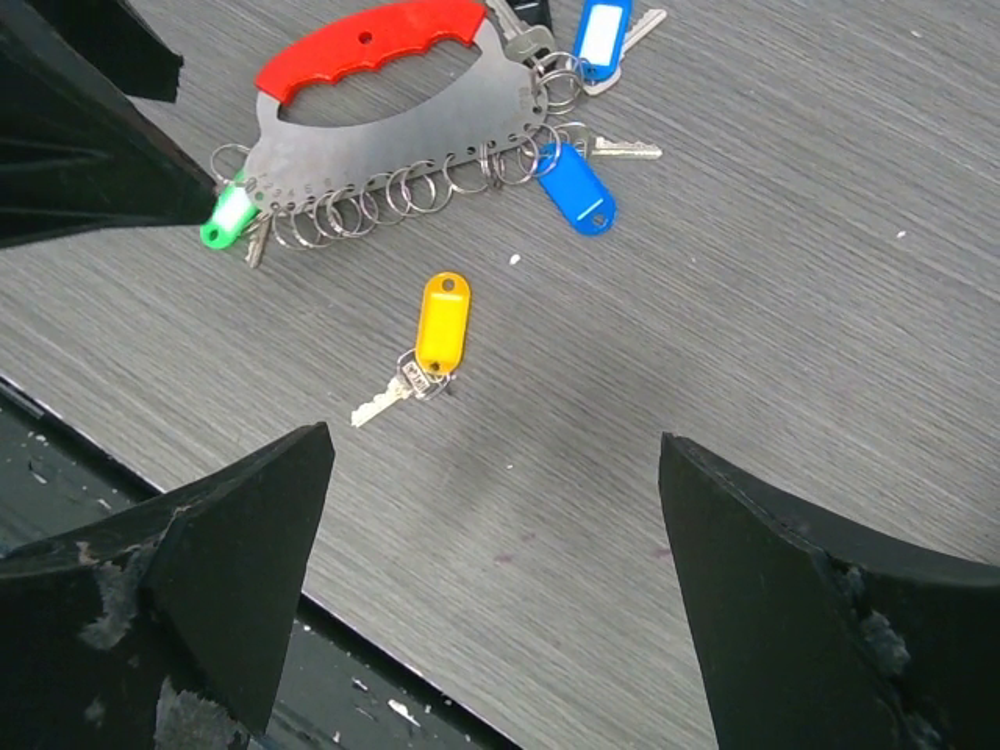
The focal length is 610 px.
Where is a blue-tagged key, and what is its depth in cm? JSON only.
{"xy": [602, 30], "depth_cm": 28.3}
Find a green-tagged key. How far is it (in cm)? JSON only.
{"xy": [235, 211], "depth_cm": 29.7}
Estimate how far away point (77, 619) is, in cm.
6.2
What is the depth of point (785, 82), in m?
0.28
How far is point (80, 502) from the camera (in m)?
0.31
